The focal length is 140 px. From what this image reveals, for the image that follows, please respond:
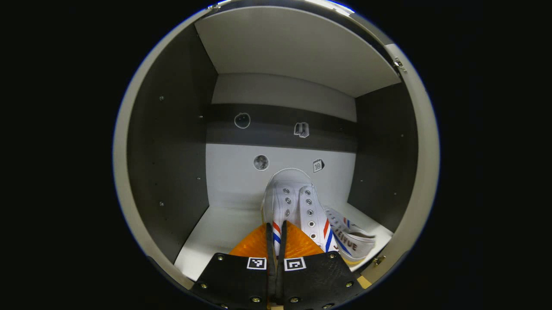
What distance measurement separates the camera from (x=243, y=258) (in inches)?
2.33

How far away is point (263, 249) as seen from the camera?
0.078 m
